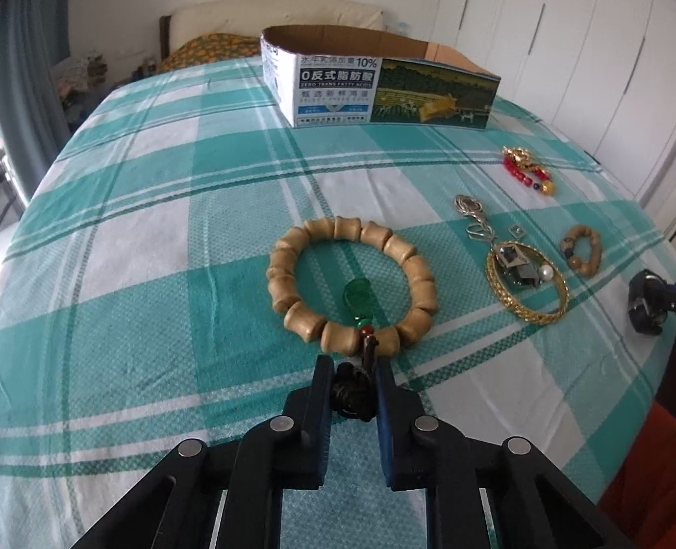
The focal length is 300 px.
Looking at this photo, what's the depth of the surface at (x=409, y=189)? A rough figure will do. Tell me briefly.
9 inches from the camera.
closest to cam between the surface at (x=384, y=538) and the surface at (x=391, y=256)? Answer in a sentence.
The surface at (x=384, y=538) is closest.
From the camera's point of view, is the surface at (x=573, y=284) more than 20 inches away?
No
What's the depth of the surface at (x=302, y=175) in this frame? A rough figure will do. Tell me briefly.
Around 9 inches.
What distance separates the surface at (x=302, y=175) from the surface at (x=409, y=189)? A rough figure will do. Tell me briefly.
Best guess: 3 inches.
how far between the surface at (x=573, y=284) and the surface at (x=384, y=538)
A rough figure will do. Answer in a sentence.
They're about 8 inches apart.
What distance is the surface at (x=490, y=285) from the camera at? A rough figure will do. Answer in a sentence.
I'd say 7 inches.
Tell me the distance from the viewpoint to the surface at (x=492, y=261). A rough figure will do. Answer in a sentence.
It's about 7 inches away.
